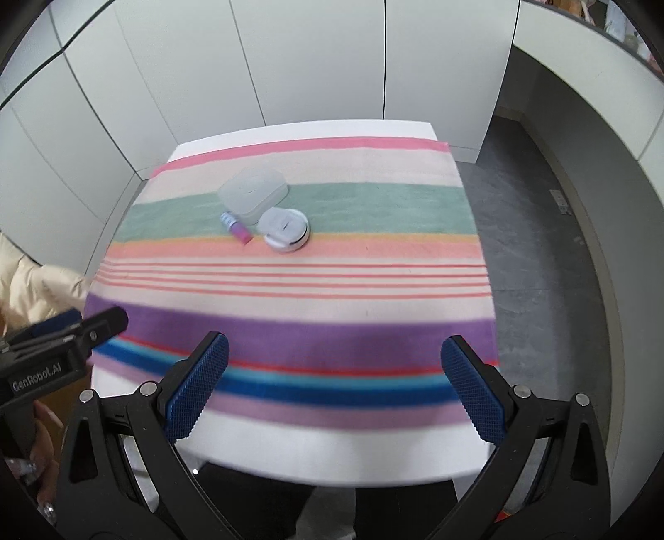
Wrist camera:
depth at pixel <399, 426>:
20.3 cm
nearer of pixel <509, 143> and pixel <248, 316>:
pixel <248, 316>
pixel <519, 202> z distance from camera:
85.2 cm
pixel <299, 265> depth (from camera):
29.3 cm
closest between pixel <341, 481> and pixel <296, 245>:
pixel <341, 481>
